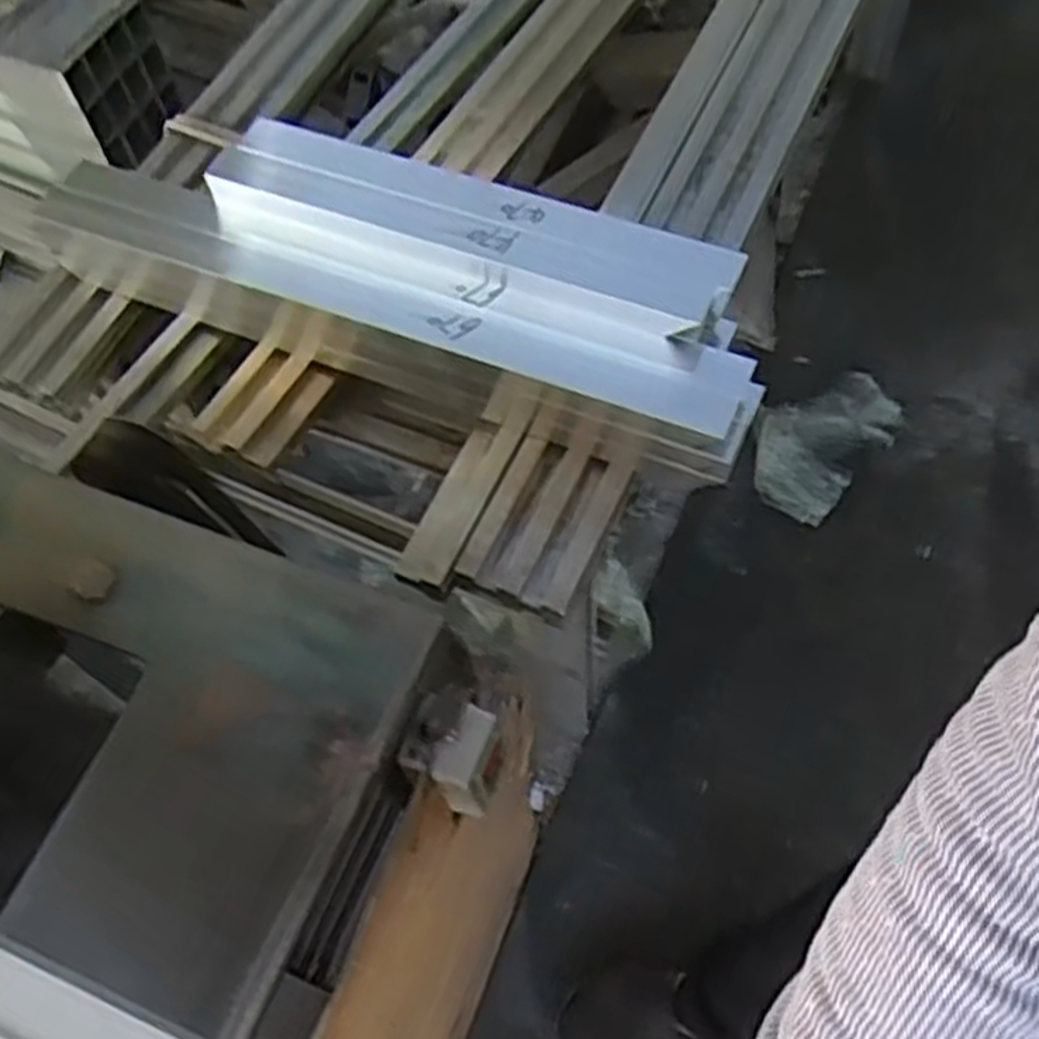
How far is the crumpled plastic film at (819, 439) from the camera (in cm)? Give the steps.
Endpoints: (874, 378), (763, 502)
Real span ≈ 25.3 cm
Apparent span = √((874 - 763)² + (502 - 378)²) = 166 px
Focal length ≈ 1020 px
Depth = focal length · real span / apparent span = 1020 · 25.3 / 166 = 155.5 cm
